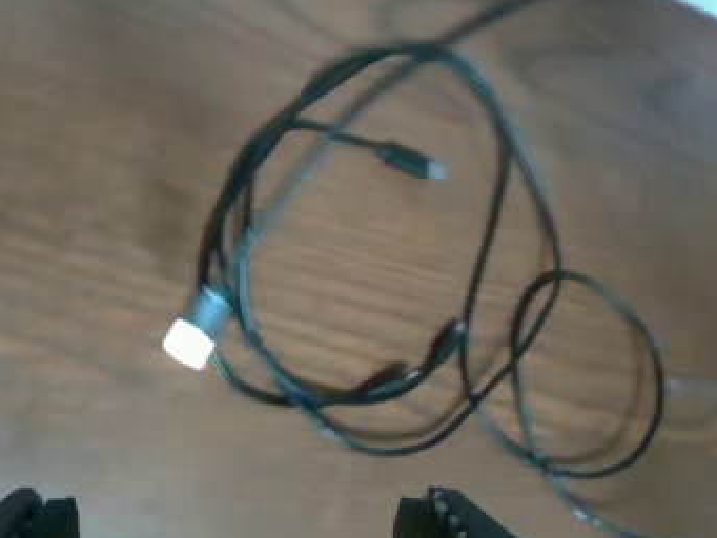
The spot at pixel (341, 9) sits 42.5 cm from the camera.
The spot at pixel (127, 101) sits 34.4 cm from the camera.
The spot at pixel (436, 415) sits 41.8 cm from the camera.
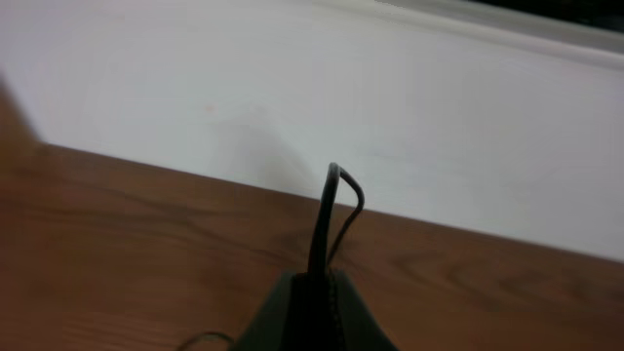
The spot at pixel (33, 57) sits 48.0 cm from the camera.
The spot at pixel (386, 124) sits 48.3 cm from the camera.
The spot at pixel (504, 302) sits 54.2 cm from the camera.
